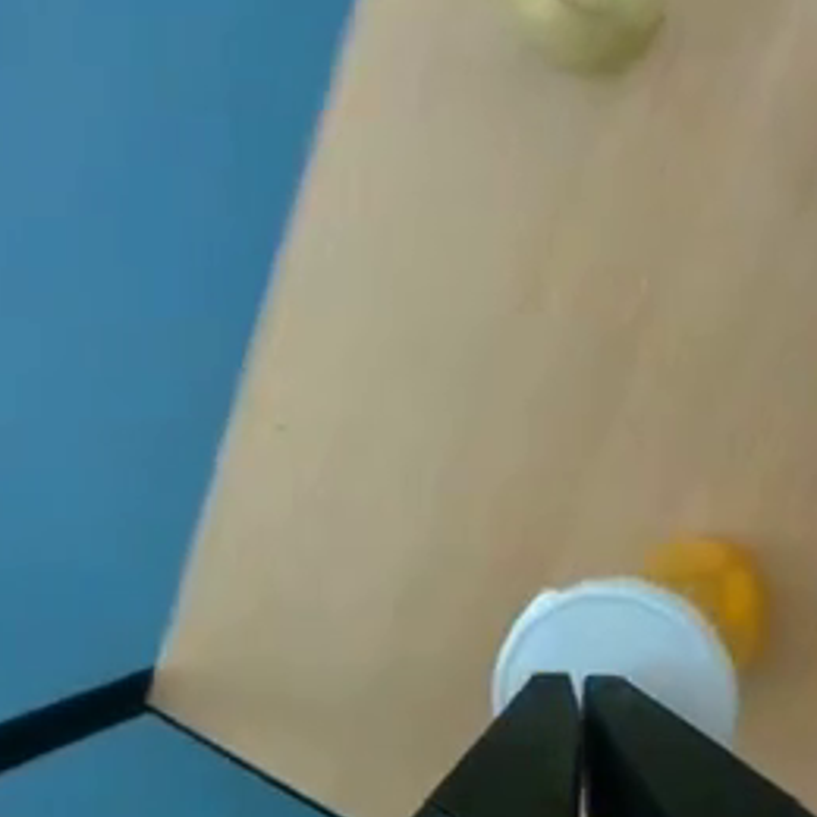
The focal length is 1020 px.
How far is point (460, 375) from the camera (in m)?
0.174
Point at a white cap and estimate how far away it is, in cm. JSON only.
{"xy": [611, 626], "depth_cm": 11.2}
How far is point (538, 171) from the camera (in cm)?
16.5
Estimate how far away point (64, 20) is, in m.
0.245
